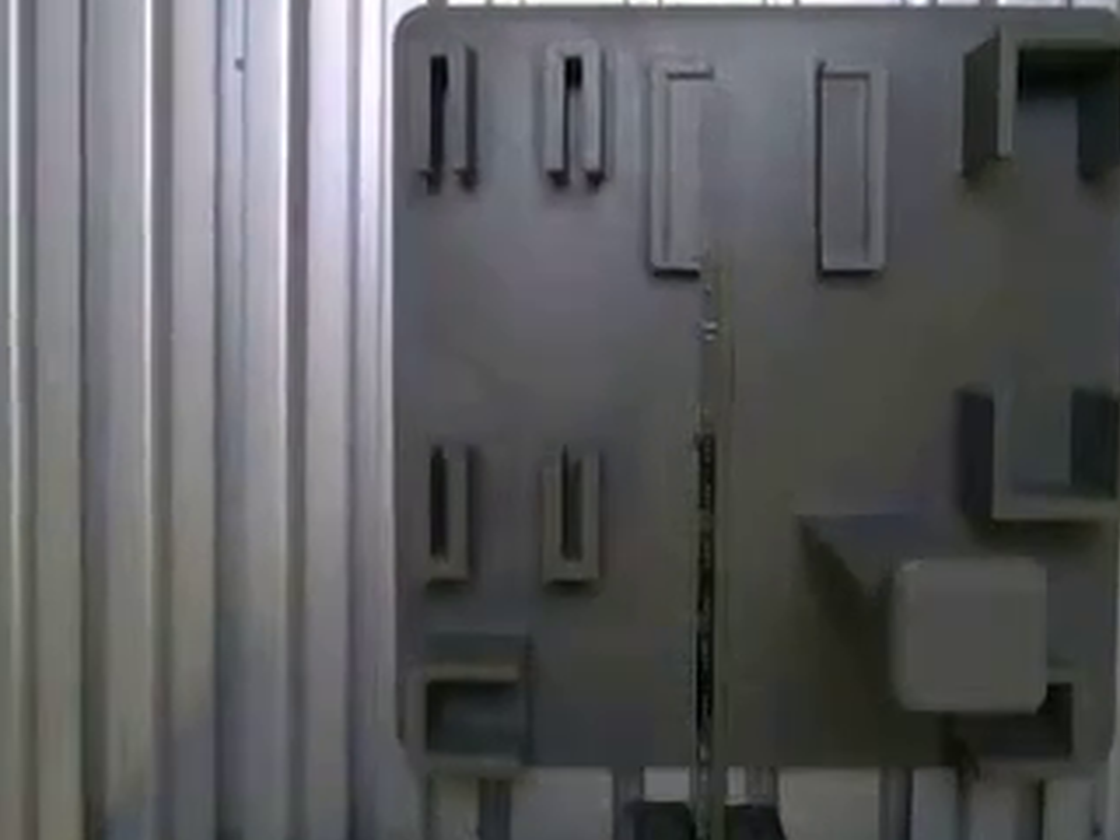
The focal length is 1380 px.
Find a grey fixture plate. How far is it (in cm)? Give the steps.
Location: (834, 225)
Edges: (766, 8), (766, 761)
Span in pixels = 761 - 8 = 753 px
Actual span: about 21.5 cm
Depth = focal length * actual span / span in pixels = 1380 * 21.5 / 753 = 39.4 cm
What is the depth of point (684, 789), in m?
0.404
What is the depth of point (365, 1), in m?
0.396
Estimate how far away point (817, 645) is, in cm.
39.6
